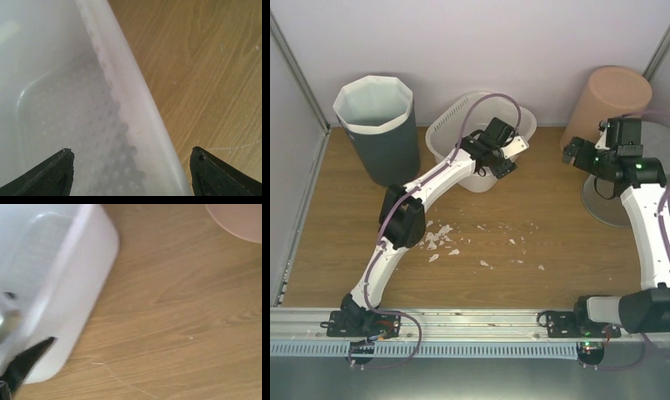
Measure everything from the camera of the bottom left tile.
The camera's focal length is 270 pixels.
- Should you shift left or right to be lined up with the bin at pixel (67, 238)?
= left
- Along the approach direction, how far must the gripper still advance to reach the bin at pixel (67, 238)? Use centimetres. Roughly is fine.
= 24
